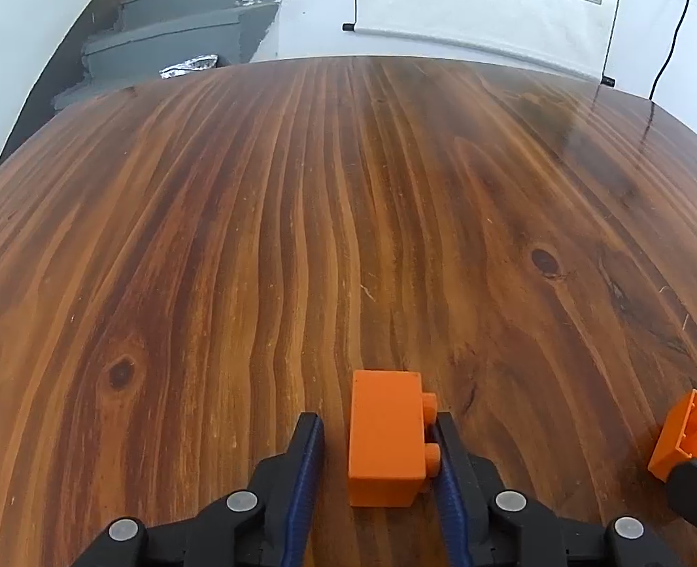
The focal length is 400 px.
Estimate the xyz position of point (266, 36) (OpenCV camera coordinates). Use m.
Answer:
(-0.278, -0.820, 1.134)

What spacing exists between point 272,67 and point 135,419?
1.515ft

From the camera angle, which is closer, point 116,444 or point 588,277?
point 116,444

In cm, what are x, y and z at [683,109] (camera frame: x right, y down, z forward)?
(89.6, -51.1, 73.8)

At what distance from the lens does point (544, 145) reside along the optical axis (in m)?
0.293

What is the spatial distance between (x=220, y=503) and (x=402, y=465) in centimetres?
4.4

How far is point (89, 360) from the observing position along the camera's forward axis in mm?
149

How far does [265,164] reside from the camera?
10.22 inches

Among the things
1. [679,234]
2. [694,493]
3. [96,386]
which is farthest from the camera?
[679,234]

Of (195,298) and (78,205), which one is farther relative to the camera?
(78,205)

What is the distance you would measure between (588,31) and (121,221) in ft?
3.699

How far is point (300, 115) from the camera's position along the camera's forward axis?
1.056 ft

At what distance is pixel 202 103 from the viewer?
1.215 feet

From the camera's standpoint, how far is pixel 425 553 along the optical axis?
3.85 inches

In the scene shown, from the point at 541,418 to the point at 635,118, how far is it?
1.613ft

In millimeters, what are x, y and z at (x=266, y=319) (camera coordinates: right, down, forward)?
(-34, 14, 164)

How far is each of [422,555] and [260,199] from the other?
0.647 feet

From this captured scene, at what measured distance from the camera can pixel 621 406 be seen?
12.8 centimetres

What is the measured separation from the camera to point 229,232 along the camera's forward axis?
0.207 metres

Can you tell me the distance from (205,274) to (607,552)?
0.606ft

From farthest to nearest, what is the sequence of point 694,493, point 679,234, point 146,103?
point 146,103 > point 679,234 > point 694,493

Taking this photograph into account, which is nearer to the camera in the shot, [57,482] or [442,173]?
[57,482]

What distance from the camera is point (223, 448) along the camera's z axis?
0.405ft
